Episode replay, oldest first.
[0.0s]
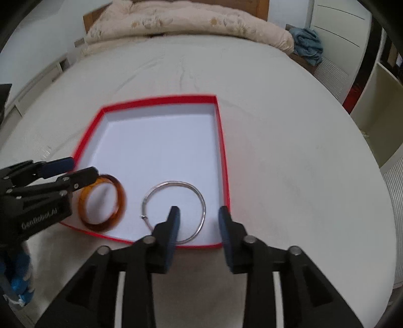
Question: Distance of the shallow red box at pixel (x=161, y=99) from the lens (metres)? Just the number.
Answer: 0.220

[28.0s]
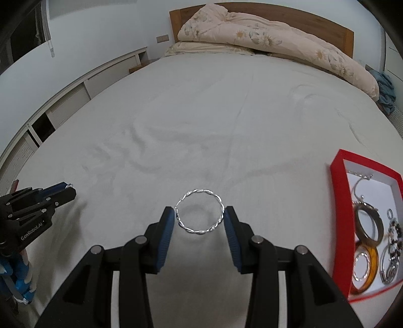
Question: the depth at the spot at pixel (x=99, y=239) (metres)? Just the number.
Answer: 0.156

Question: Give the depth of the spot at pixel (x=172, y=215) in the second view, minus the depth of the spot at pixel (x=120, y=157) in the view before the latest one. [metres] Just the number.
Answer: -0.080

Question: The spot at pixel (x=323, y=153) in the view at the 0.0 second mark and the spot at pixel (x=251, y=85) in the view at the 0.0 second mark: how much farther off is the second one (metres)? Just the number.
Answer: 0.109

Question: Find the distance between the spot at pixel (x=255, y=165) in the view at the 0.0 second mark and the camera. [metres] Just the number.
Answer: 0.191

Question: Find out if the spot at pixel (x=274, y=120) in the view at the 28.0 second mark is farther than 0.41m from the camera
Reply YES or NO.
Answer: NO

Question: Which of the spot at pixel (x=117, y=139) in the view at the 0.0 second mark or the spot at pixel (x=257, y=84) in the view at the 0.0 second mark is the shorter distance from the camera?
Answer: spot at pixel (x=117, y=139) in the view at the 0.0 second mark

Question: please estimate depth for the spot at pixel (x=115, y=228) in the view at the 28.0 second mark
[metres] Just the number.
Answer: 0.166

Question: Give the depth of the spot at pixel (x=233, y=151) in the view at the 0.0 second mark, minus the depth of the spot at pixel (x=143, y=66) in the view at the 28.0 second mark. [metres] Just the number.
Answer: -1.116

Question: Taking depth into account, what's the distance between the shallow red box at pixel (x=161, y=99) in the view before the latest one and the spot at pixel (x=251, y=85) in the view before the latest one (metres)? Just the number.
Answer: 0.228

